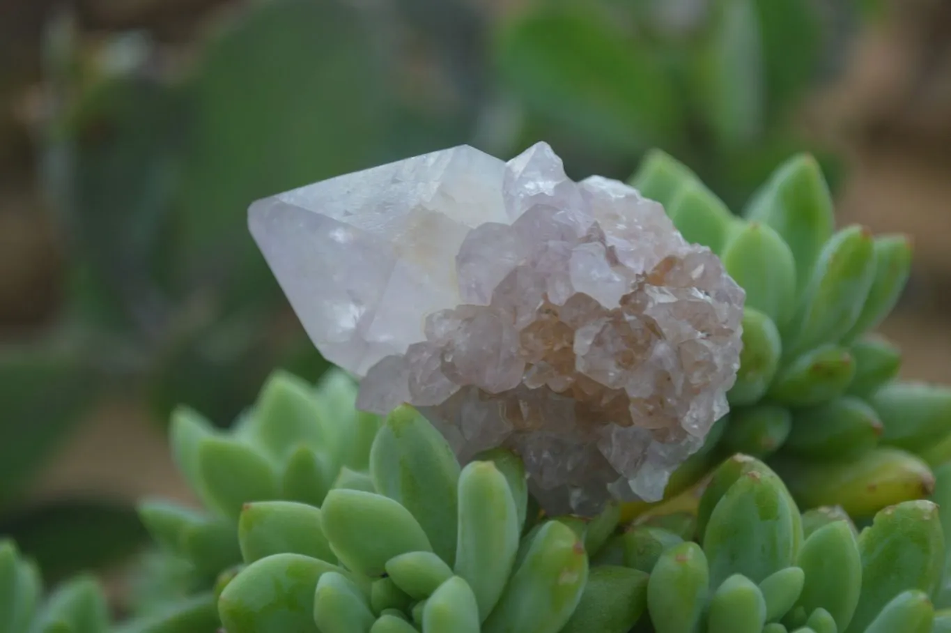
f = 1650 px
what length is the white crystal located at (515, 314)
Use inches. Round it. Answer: ~2 inches.
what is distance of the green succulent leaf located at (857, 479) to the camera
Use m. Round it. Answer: ~0.20 meters.
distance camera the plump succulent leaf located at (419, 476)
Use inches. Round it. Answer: ~7 inches.
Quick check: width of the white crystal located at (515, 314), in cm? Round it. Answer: ~3 centimeters.
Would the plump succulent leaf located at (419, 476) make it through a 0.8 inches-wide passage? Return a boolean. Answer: True
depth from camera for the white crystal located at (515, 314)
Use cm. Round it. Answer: ~18 centimeters.
